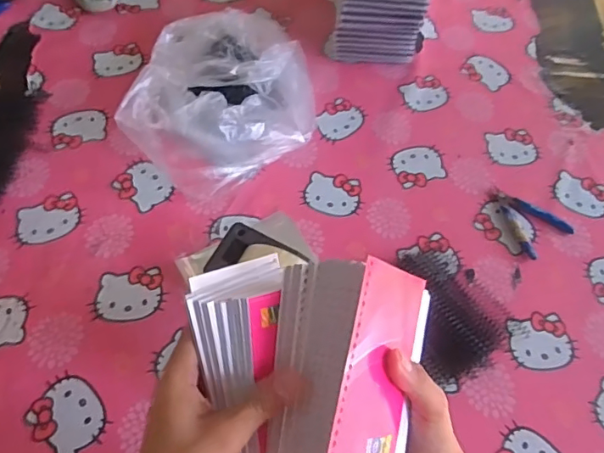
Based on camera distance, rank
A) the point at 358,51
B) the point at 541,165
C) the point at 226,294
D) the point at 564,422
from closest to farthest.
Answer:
the point at 226,294 < the point at 564,422 < the point at 541,165 < the point at 358,51

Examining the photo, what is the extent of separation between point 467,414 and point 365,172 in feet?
1.200

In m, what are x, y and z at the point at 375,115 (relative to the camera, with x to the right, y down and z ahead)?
(0.120, -0.180, 0.855)

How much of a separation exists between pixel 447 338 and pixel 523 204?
263 mm

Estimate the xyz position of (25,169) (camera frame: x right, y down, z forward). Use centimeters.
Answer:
(-39.7, -8.3, 77.5)

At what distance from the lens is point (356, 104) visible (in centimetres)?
87.2

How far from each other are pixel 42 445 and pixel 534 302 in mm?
608

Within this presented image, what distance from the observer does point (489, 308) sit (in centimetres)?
66.9

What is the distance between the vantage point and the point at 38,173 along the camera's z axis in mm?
773

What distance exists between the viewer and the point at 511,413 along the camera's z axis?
607 mm

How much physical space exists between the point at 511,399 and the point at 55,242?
61.3 centimetres

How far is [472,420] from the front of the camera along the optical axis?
0.600 meters

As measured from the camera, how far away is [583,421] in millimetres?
608

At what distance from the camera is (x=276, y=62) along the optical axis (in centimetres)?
76.8

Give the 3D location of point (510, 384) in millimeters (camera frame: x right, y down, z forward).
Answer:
(249, 189, 622)

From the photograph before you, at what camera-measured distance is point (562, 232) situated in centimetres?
74.5

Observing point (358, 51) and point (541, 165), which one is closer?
point (541, 165)

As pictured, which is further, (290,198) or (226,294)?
(290,198)

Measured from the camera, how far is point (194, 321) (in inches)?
13.92

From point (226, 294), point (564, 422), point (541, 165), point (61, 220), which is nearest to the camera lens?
point (226, 294)

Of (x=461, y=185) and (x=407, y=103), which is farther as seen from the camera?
(x=407, y=103)

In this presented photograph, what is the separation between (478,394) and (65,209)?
1.940 feet

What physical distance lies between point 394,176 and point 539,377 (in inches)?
13.33
